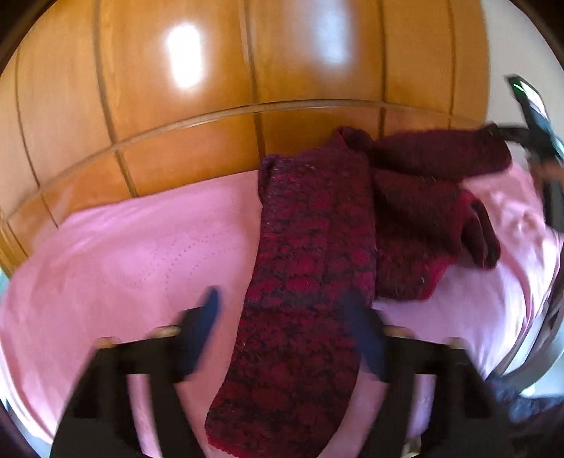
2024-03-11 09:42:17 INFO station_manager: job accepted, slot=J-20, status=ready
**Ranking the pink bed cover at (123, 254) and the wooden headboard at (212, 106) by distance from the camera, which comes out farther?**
the wooden headboard

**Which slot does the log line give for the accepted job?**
J-20

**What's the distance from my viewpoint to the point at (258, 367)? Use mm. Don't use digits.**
one hundred forty millimetres

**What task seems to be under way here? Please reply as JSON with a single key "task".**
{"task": "spreading out or folding a dark red cloth on a bed"}

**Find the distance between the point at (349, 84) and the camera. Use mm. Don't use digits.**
four hundred seventy-one millimetres

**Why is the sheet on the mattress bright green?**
It isn't green; it's pink.

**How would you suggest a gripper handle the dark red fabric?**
Pinch it gently by an edge or corner and move it slowly so it doesn't bunch up.

